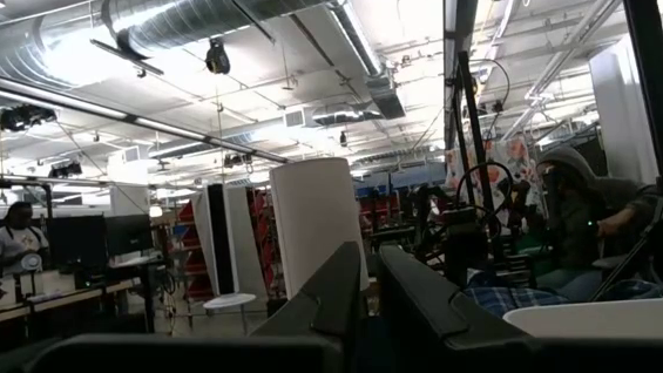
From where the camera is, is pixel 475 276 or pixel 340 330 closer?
pixel 340 330

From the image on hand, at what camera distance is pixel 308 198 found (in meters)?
0.68

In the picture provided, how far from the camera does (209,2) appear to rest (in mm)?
2697

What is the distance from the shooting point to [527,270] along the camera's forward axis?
1.900 feet

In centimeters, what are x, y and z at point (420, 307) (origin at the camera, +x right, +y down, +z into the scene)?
(1.6, 2.2, 6.7)

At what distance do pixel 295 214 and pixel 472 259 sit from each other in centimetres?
30.6

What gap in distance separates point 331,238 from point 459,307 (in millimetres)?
614

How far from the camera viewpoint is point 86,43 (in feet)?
9.53

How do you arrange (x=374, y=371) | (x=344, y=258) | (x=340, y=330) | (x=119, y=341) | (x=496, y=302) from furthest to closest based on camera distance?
(x=374, y=371) > (x=496, y=302) > (x=344, y=258) > (x=340, y=330) > (x=119, y=341)

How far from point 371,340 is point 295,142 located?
5507 millimetres

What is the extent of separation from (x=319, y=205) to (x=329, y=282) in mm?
607

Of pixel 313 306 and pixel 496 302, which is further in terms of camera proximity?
pixel 496 302

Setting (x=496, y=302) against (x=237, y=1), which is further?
(x=237, y=1)

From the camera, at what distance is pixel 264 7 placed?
2.80 meters

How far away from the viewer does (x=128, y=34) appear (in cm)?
287.4

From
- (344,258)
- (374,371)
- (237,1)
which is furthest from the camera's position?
(237,1)

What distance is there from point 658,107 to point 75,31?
343.6cm

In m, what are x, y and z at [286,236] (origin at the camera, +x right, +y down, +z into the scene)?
(-0.080, 0.090, 0.683)

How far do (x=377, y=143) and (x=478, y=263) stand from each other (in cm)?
544.2

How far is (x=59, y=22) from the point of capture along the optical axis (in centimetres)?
284.7

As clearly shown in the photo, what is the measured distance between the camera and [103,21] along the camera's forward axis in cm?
281.1

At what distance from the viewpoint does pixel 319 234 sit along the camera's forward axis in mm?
675

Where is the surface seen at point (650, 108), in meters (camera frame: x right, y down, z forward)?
(0.555, -0.136, 0.648)
